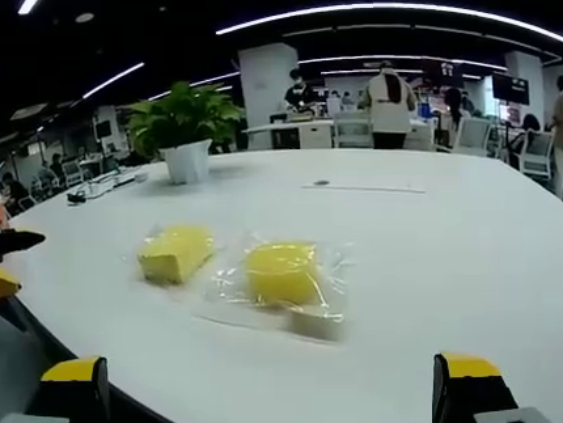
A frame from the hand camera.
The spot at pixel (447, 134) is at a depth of 2.335 m.
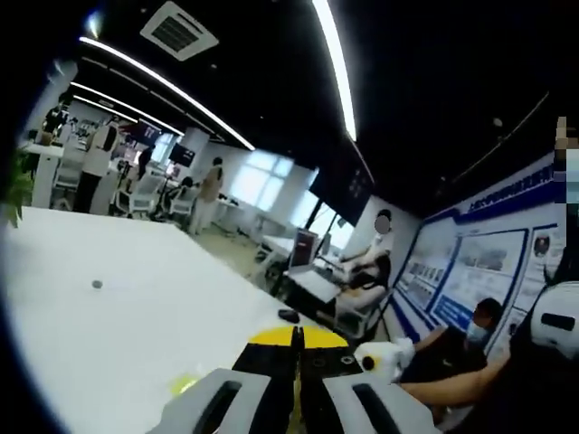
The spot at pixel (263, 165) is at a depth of 5.154 m.
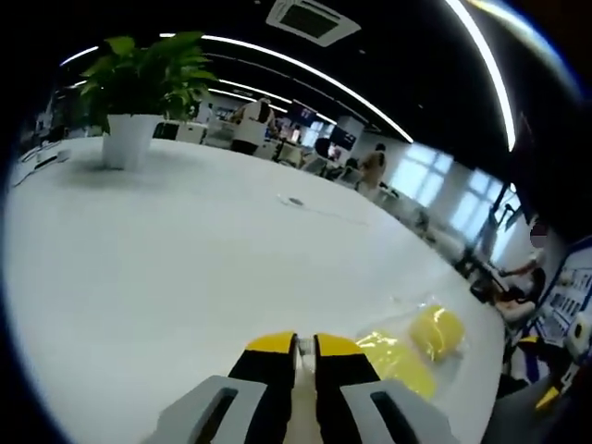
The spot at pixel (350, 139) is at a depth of 3.351 m.
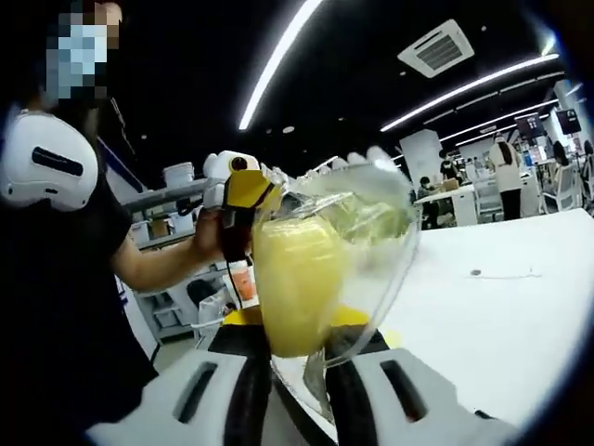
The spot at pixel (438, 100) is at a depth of 2.608 m.
